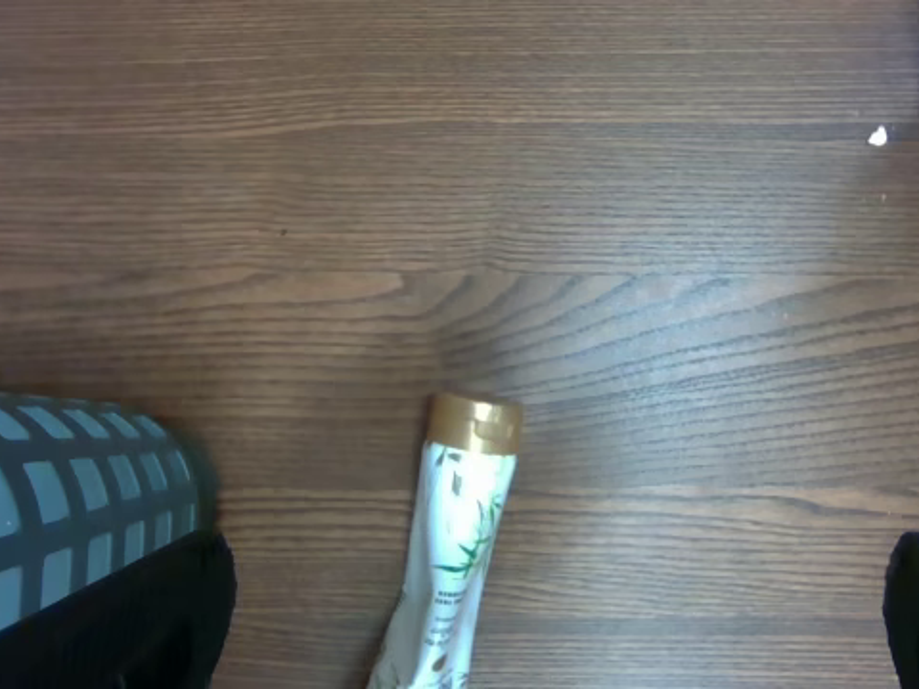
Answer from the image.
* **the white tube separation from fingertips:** 21 cm.
